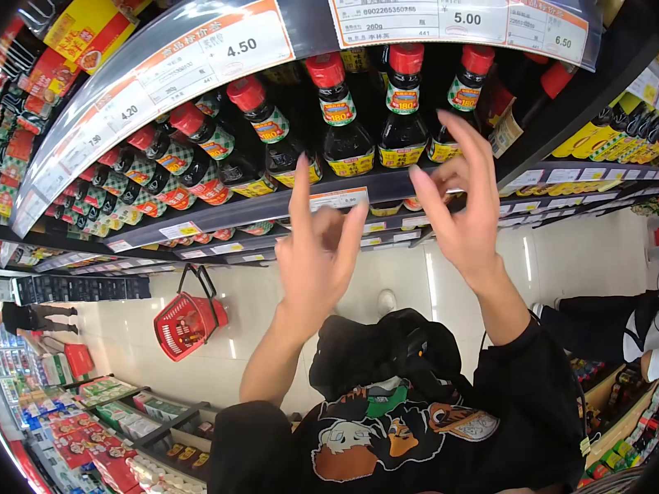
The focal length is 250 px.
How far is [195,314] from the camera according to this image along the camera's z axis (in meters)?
1.42

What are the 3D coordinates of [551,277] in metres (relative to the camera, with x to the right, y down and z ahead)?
(1.580, 0.233, 1.272)

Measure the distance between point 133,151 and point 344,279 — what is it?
0.34 metres

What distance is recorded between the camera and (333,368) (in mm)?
515

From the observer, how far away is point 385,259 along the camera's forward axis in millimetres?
1310

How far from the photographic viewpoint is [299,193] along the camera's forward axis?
0.723ft

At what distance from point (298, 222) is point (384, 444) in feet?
0.89

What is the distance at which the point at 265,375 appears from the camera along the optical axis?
1.035 feet

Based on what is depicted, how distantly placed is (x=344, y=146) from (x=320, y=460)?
1.226 ft

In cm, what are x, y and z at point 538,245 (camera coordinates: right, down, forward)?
(213.1, 0.0, 193.2)

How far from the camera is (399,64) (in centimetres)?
17.4

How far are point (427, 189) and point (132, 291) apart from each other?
1.95 m

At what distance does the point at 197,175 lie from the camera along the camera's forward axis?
12.29 inches

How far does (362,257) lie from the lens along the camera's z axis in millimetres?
1346

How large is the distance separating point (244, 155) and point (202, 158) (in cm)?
7.2

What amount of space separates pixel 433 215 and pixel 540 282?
5.459ft

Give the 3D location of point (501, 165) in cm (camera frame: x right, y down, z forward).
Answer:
(24.8, -11.6, 29.0)

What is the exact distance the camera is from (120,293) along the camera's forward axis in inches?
50.71
